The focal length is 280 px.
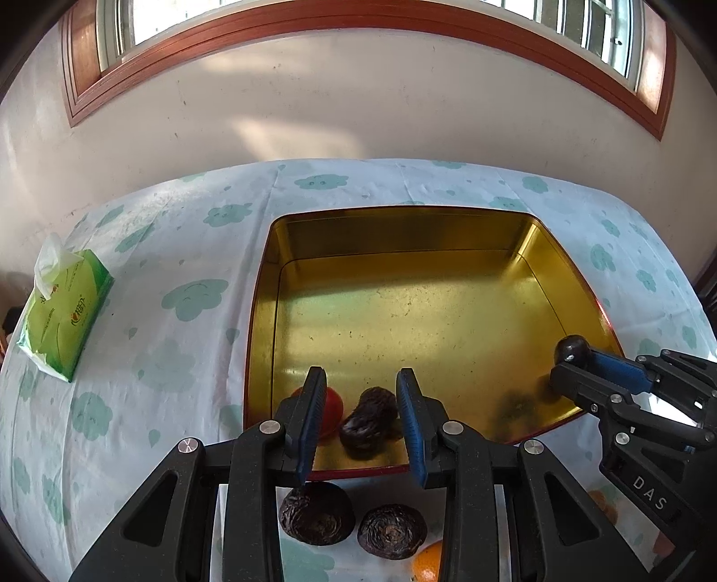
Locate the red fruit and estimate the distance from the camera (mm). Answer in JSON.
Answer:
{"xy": [333, 410], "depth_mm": 140}

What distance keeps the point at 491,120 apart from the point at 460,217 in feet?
1.25

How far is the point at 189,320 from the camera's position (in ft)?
0.65

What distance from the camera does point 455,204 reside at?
30.4cm

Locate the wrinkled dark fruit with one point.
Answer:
(369, 423)

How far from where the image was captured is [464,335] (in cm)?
19.2

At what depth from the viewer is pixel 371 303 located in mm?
209

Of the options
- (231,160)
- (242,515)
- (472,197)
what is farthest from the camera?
(231,160)

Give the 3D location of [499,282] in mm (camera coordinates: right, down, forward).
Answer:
(126, -19, 226)

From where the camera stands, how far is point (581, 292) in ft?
0.54

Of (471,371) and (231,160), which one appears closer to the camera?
(471,371)

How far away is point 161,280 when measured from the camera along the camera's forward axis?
0.742ft

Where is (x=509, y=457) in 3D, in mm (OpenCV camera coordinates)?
(49, 51, 71)

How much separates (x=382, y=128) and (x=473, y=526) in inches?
21.33

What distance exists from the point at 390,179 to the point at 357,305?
209 millimetres

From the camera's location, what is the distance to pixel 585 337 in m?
0.16

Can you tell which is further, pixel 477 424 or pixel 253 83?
pixel 253 83

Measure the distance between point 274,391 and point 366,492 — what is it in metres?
0.08

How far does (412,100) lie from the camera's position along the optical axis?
0.39m
